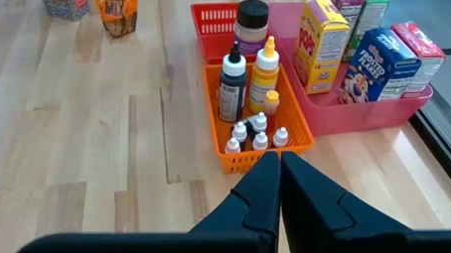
- Roughly how long would you say the jar at (251, 21) is, in centimeters?
- approx. 7.5 cm
- the jar at (251, 21), width
Use centimeters.
- approx. 4.5 cm
- What's the grasp width for the blue carton at (383, 66), in centimeters?
- approx. 8.1 cm
- Out of the orange tray at (238, 163) and the jar at (251, 21), which one is the farther away?
- the jar
- What depth does the camera see the blue carton at (383, 66) at, in centimeters?
- approx. 39.4 cm
